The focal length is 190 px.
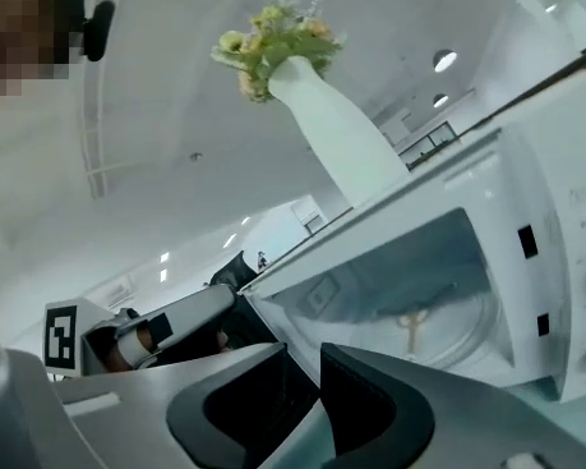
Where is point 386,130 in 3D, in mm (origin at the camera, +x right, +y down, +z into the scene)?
(2786, -3202, 5190)

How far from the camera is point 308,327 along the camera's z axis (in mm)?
334

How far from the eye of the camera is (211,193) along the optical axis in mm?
3578

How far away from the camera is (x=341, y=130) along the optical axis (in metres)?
0.234

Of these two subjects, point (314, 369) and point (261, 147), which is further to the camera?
point (261, 147)

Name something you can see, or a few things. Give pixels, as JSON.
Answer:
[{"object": "glass turntable plate", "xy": [435, 322]}]

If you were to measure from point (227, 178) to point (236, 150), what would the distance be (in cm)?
57.4

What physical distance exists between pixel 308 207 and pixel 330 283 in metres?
5.730

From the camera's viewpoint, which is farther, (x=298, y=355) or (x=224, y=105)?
(x=224, y=105)

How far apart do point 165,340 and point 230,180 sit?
394.0cm

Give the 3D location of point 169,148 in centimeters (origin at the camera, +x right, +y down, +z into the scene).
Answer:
(-185.3, -129.9, 254.3)

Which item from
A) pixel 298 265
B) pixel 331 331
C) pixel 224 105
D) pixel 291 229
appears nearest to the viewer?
pixel 298 265

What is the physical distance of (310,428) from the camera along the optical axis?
8.89 inches

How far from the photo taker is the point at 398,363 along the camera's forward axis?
0.220 ft

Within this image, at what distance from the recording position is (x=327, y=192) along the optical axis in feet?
20.140

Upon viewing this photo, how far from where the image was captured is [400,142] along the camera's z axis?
5.273m

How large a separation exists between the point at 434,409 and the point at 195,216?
13.444ft

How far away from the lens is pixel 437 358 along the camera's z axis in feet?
0.573
